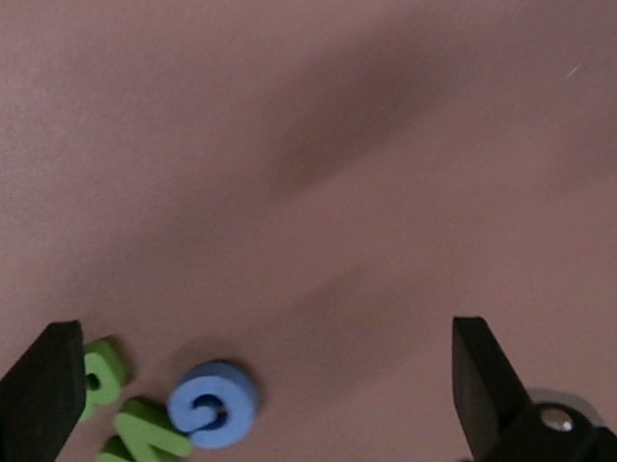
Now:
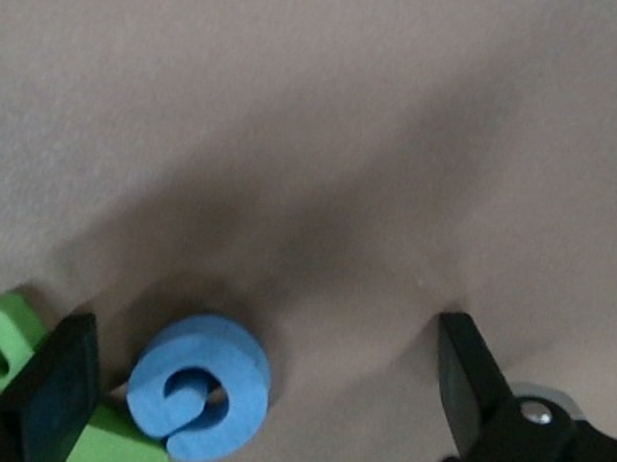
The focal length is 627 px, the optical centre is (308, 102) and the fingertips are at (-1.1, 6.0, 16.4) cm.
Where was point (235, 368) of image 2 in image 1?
[235, 397]
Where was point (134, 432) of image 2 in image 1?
[170, 427]
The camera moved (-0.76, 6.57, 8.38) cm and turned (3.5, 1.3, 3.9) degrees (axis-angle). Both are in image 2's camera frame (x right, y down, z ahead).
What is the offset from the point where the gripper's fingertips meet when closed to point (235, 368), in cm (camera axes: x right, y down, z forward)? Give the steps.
Same point in image 1: (235, 397)
Lens distortion: small
Corrected for the turn = (235, 397) rotated by (-3.5, -1.3, -3.9) degrees = (240, 451)
Parallax in y = 451 − 368 = 83 px
Pixels from centre = 451 − 102 = 349 px
Depth = (focal length × move down − pixels from centre × move ahead) / parallax = (627 × 6.57 − 349 × 8.38) / 83 = (4119.39 − 2924.62) / 83 = 1194.77 / 83 = 14.4 cm
Right of the camera = (x − centre x) × depth / focal length = (235 − 308) × 14.4 / 627 = -1.7 cm
Down from the camera = (y − centre y) × depth / focal length = (368 − 102) × 14.4 / 627 = 6.1 cm
Offset = (right, down, depth) − fingertips = (-1.7, 6.1, 14.4) − (-1.1, 6.0, 16.4) = (-0.6, 0.1, -2.0) cm
Would the fingertips close on that exact spot? yes
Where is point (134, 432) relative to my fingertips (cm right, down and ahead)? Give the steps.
Same point in image 1: (170, 427)
Lens distortion: small
Corrected for the turn = (170, 427) rotated by (-3.5, -1.3, -3.9) degrees = (175, 489)
Parallax in y = 489 − 432 = 57 px
Pixels from centre = 489 − 102 = 387 px
Depth = (focal length × move down − pixels from centre × move ahead) / parallax = (627 × 6.57 − 387 × 8.38) / 57 = (4119.39 − 3243.06) / 57 = 876.33 / 57 = 15.4 cm
Right of the camera = (x − centre x) × depth / focal length = (134 − 308) × 15.4 / 627 = -4.3 cm
Down from the camera = (y − centre y) × depth / focal length = (432 − 102) × 15.4 / 627 = 8.1 cm
Offset = (right, down, depth) − fingertips = (-4.3, 8.1, 15.4) − (-1.1, 6.0, 16.4) = (-3.2, 2.1, -1.0) cm
Would the fingertips close on that exact spot? no
